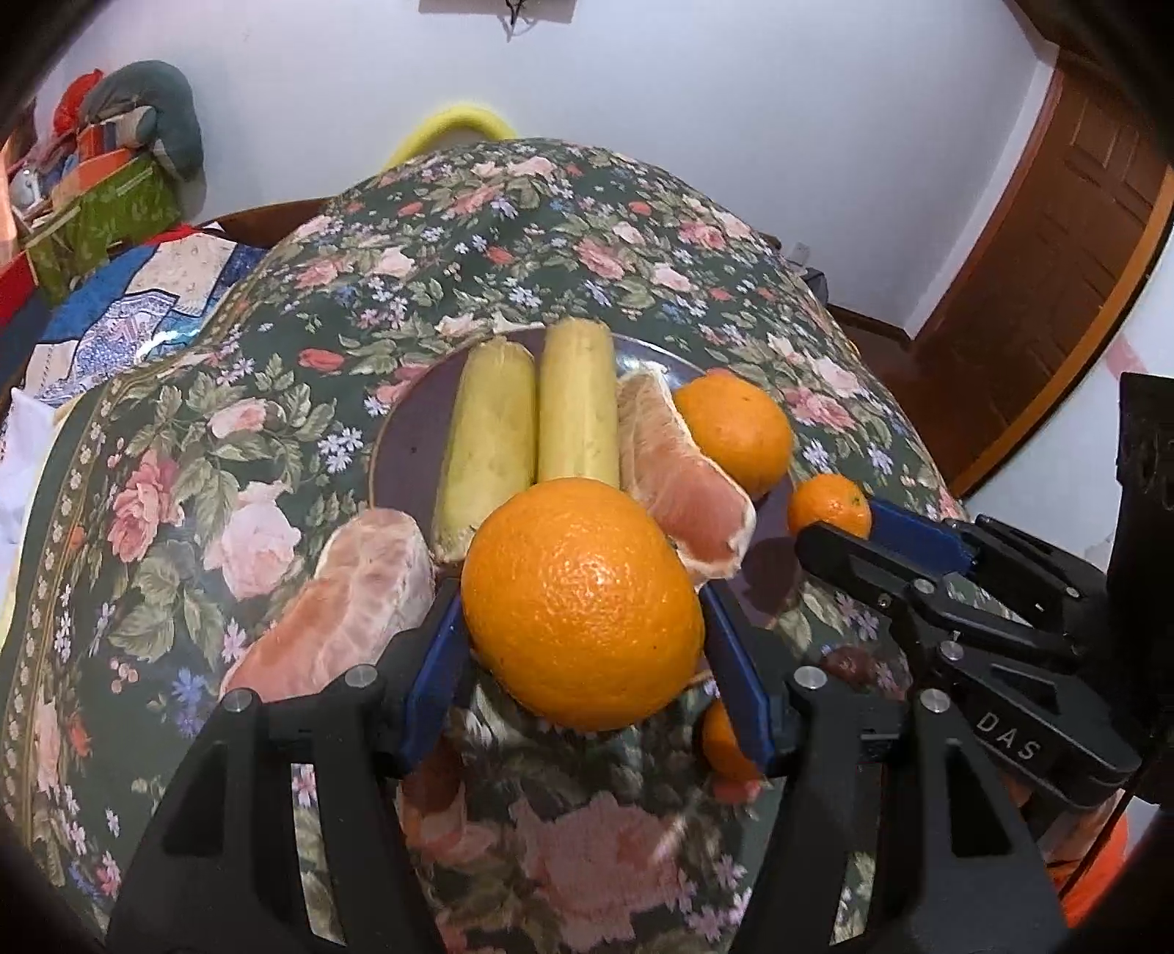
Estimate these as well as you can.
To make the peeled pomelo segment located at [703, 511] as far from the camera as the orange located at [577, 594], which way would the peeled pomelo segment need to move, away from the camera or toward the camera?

Toward the camera

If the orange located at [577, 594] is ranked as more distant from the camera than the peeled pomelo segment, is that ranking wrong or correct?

Wrong

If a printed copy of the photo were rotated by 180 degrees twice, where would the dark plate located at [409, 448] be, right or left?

Left

